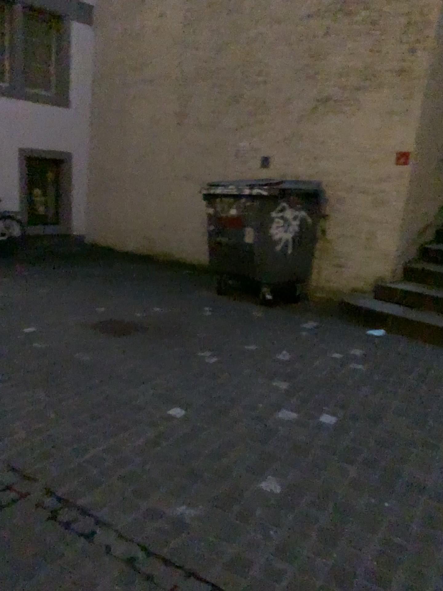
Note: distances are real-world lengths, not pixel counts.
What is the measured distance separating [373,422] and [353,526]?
35.4 inches

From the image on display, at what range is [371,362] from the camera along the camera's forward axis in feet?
12.0

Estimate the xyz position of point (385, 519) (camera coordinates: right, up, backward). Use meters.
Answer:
(0.68, -0.95, -2.05)

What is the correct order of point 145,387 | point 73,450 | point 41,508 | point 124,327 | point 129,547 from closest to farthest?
1. point 129,547
2. point 41,508
3. point 73,450
4. point 145,387
5. point 124,327

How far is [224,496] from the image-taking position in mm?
2189

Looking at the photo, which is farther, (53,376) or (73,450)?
(53,376)

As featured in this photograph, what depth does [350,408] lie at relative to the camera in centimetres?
297

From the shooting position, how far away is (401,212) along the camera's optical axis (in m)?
4.75

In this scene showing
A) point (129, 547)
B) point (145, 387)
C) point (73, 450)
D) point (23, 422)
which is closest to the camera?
point (129, 547)

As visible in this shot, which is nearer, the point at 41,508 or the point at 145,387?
the point at 41,508

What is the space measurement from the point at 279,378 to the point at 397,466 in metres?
1.12

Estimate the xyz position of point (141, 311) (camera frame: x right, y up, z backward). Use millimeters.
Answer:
(-789, -224, -4875)

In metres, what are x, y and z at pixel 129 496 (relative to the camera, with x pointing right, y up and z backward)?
(-0.40, -0.91, -2.18)

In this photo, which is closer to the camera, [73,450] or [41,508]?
[41,508]

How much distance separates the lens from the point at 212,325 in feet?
14.7

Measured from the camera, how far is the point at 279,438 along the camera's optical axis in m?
2.64

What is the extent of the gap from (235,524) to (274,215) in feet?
11.1

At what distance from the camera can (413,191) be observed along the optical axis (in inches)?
190

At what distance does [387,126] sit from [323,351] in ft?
7.82

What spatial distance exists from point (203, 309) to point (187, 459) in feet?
8.54

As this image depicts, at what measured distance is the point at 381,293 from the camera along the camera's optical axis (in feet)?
15.5

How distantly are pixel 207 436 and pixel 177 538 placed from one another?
0.75 metres

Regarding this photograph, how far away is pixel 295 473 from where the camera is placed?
2.35 metres
